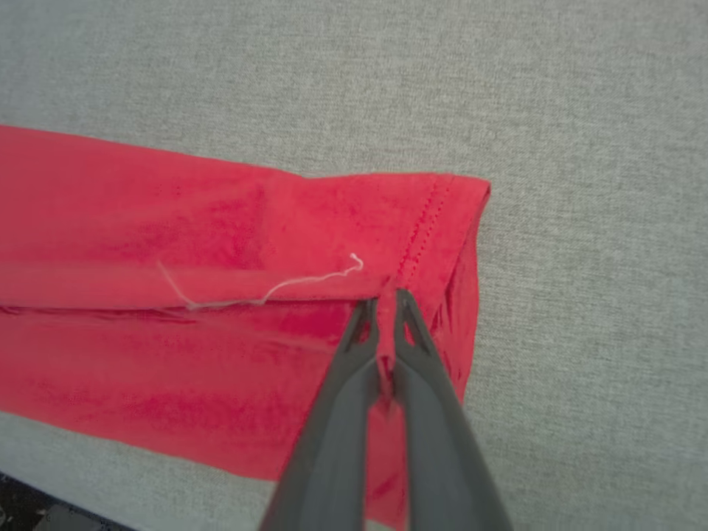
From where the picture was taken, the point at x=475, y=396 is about 13.6cm away.
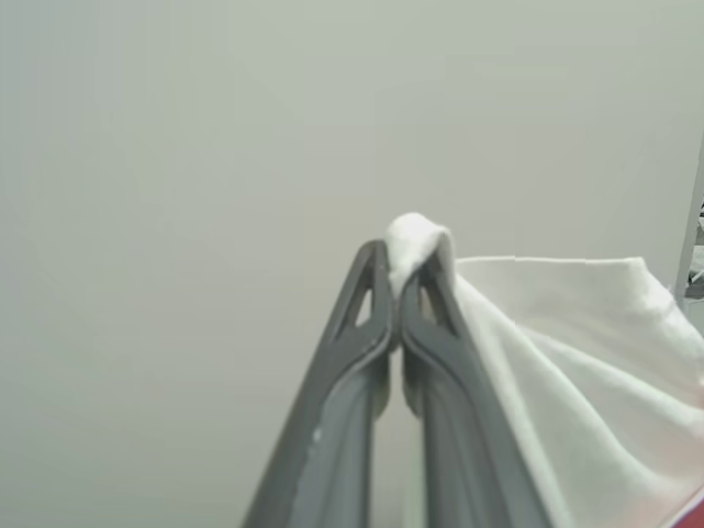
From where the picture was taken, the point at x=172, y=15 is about 56.5cm away.
